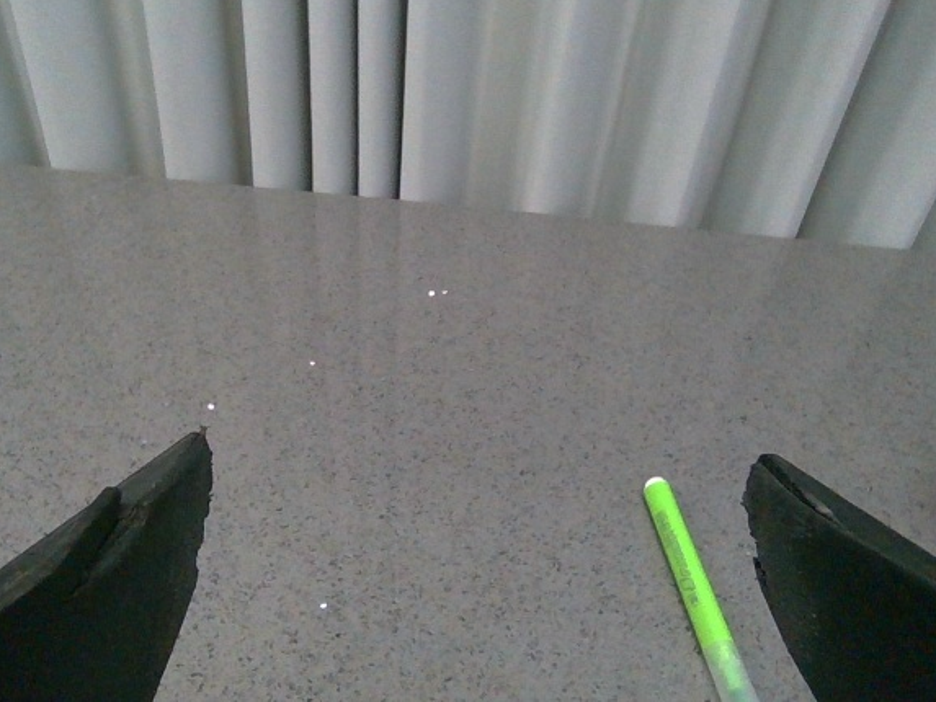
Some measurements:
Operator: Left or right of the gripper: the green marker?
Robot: right
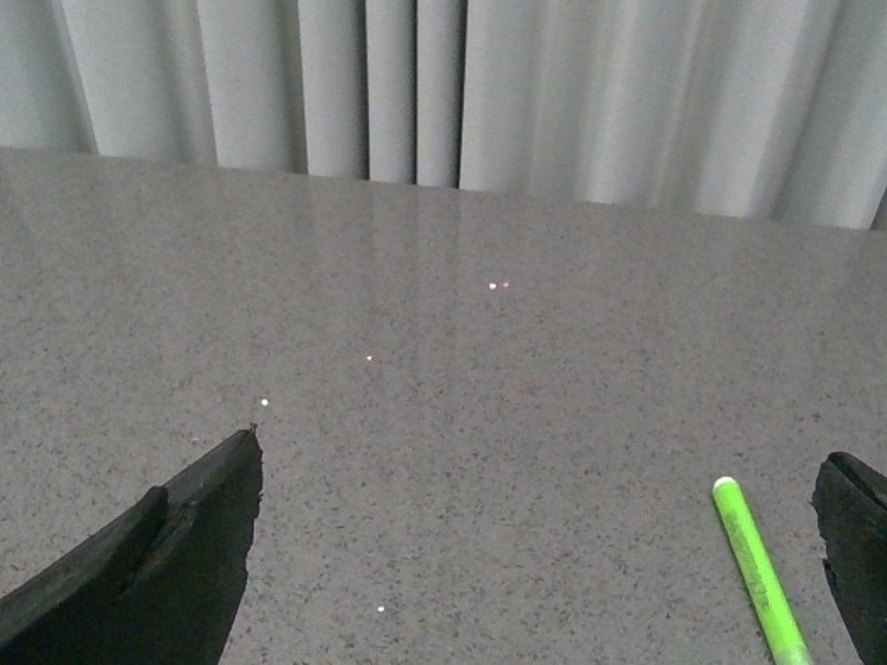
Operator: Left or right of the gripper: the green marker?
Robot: right
